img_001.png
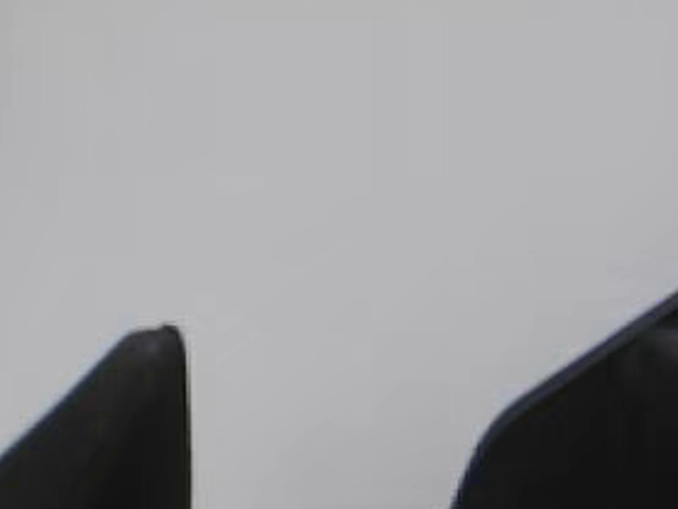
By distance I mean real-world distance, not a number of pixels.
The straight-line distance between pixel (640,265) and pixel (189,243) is 5.6 inches.
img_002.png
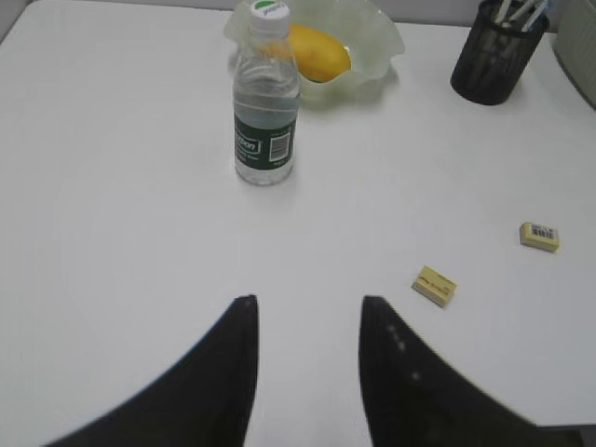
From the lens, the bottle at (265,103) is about 15.1 inches away.
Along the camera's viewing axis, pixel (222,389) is 3.1 inches out.
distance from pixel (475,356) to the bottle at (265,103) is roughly 10.4 inches
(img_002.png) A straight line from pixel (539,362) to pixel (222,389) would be 14.5 inches long.
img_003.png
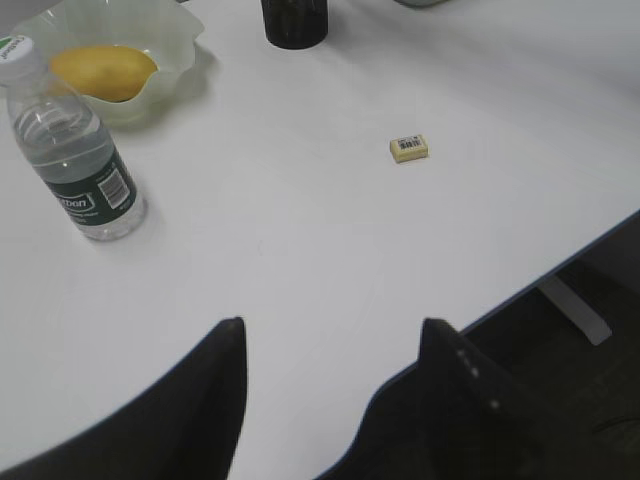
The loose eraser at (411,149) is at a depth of 18.4 inches.
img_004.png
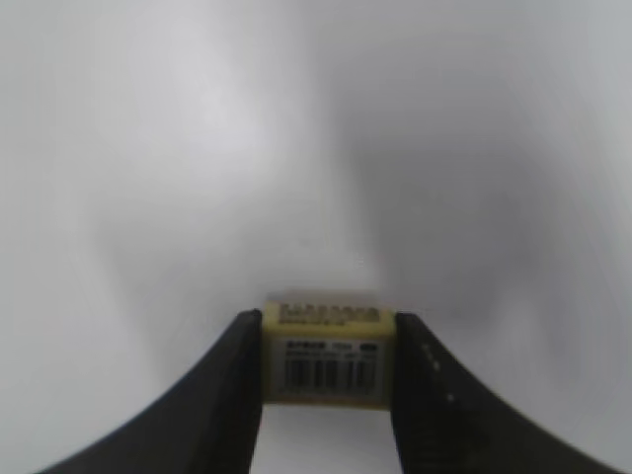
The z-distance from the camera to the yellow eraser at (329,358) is 4.3 inches.
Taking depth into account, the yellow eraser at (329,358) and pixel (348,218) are 1.5 inches apart.
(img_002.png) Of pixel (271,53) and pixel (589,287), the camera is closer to pixel (271,53).
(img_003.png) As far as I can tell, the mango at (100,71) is 19.8 inches from the camera.
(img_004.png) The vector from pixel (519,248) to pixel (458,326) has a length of 1.1 inches.
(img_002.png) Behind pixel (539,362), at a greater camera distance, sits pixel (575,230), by 3.7 inches.
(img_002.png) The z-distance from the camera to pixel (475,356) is 14.5 inches.
